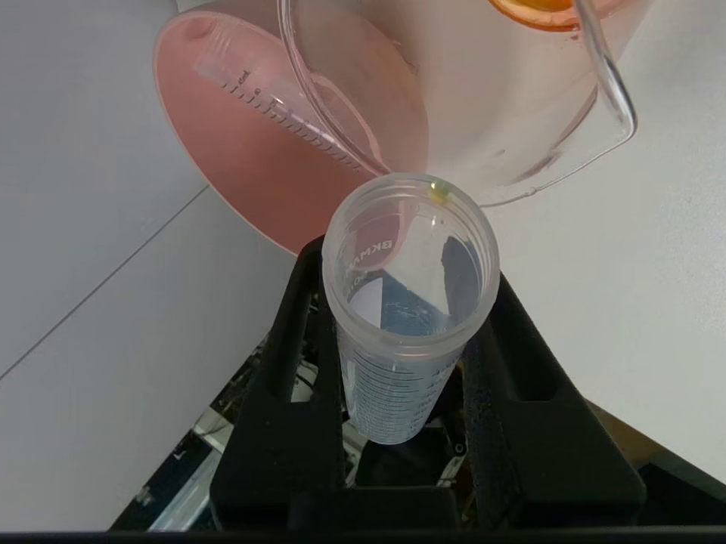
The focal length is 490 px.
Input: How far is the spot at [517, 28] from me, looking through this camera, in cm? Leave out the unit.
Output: 20.3
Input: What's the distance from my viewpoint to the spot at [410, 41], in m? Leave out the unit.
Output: 0.236
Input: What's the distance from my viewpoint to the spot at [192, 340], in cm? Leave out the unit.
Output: 59.8
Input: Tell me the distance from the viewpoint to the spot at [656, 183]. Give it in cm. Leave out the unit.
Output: 21.9
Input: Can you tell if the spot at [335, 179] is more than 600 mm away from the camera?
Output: no
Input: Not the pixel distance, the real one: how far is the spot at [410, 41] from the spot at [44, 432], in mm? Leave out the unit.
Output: 449
